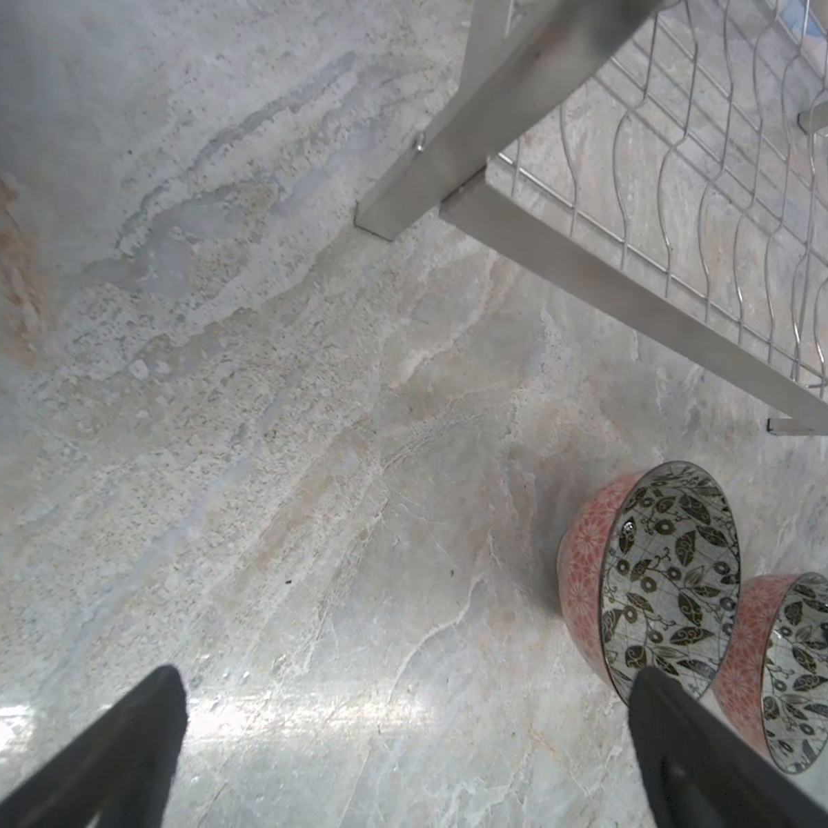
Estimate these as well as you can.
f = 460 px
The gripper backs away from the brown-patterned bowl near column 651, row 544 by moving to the left.
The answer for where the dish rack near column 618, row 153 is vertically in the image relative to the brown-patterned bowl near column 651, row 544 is up.
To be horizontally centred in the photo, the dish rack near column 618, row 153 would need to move left.
